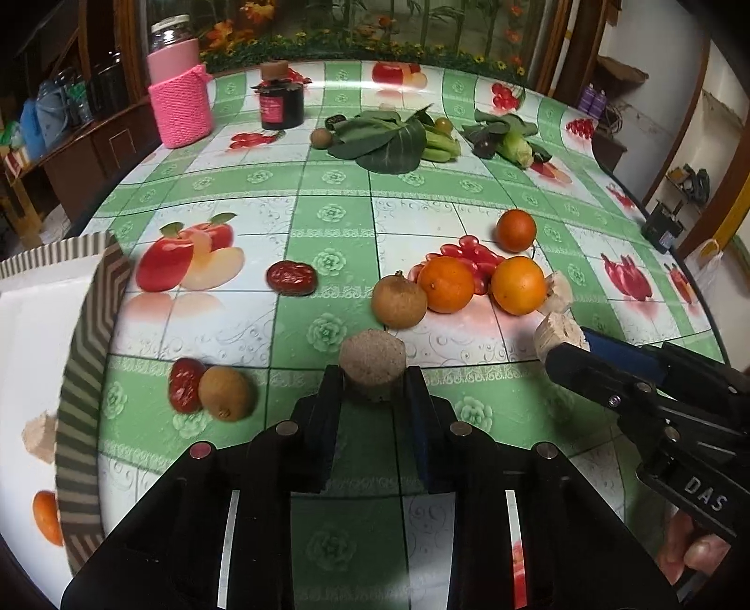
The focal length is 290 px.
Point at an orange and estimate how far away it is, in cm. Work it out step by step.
Pixel: (446, 280)
Opposite edges: (435, 258), (459, 310)
Size in pixels = sqrt((459 - 435)**2 + (310 - 258)**2) = 57 px
Physical size ~ 3.0 cm
Depth = focal length * physical size / size in pixels = 290 * 3.0 / 57 = 15.3 cm
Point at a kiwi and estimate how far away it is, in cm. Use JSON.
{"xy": [228, 394], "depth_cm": 10.6}
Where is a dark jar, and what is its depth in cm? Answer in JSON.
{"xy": [282, 98], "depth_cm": 26.4}
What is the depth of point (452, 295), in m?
0.145
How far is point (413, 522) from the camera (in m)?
0.096
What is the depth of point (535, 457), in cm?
6.3
